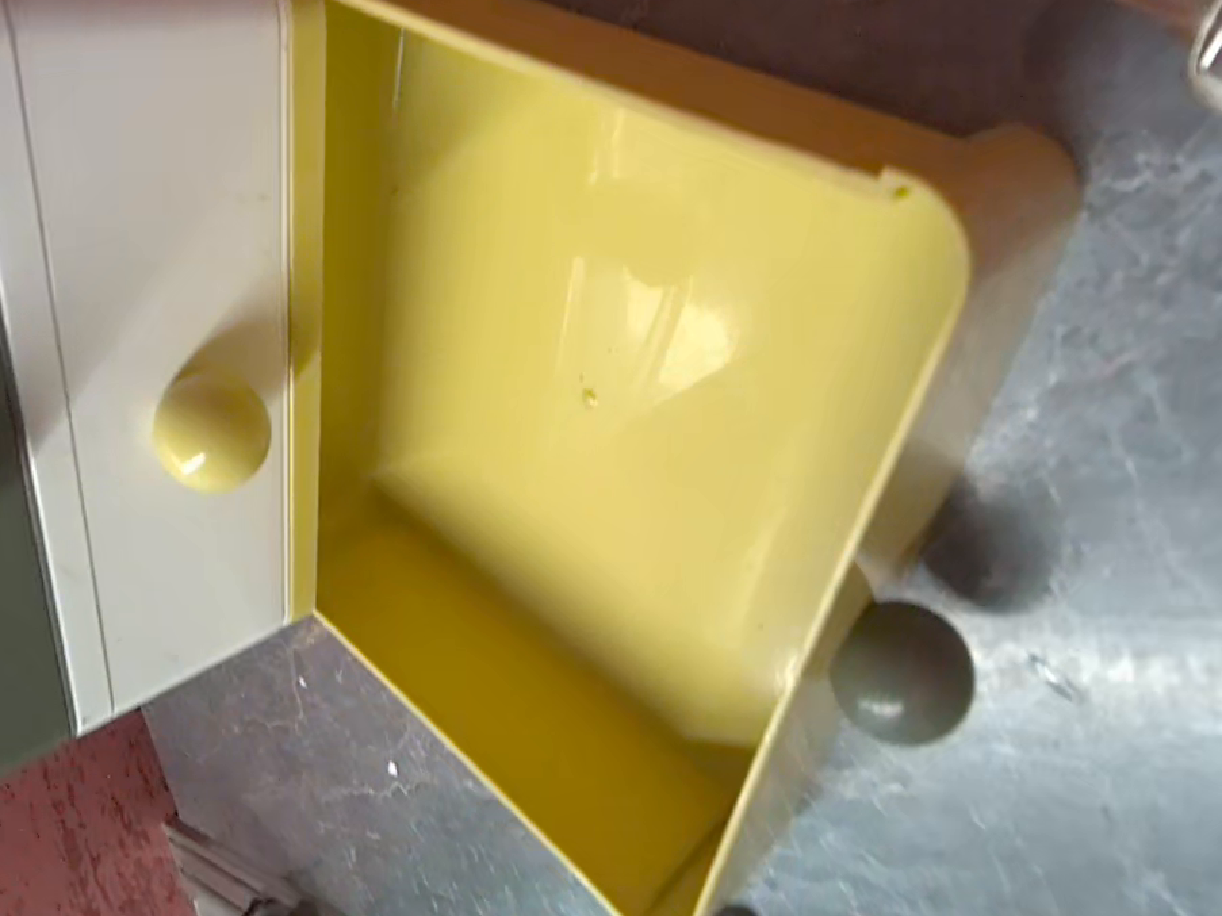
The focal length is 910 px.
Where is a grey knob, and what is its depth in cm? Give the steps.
Position in the image: (901, 658)
Endpoints: (866, 732), (944, 622)
Apparent span = √((944 − 866)² + (732 − 622)²) = 135 px
Real span ≈ 2.7 cm
Depth = focal length × real span / apparent span = 910 × 2.7 / 135 = 18.2 cm
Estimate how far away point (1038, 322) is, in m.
0.18
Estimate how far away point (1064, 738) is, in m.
0.20
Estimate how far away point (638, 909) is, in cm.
25.1
